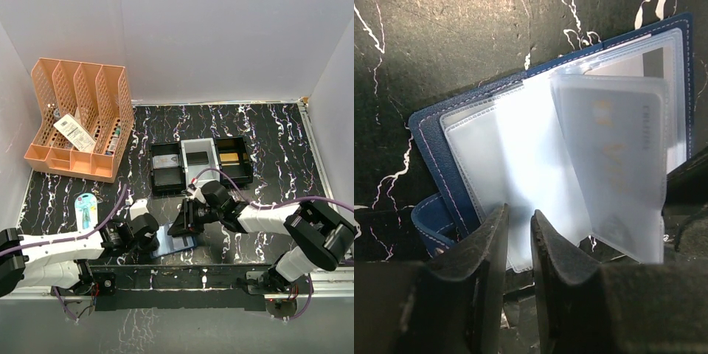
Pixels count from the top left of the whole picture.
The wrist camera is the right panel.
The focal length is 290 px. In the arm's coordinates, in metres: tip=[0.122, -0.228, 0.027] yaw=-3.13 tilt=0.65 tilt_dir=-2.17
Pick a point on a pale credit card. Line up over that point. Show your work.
Pale credit card: at (616, 140)
Where the gripper would land: (518, 215)
Error right in the image ≈ 0.032 m
Error up in the image ≈ 0.043 m
Image right, in the arm's axes = (cos(yaw), sin(yaw)) = (cos(-3.13), sin(-3.13)) = (-1.000, -0.012)
Image up, in the arm's axes = (-sin(yaw), cos(yaw)) = (0.012, -1.000)
Move = error right * image right + error up * image up = 0.032 * (-1.000, -0.012) + 0.043 * (0.012, -1.000) = (-0.031, -0.043) m
New position = tip + move = (0.122, -0.228) + (-0.031, -0.043) = (0.091, -0.271) m
Distance to move = sqrt((-0.031)^2 + (-0.043)^2) = 0.053 m
Lined up to begin with (within 0.02 m)? 0.053 >= 0.02, so no
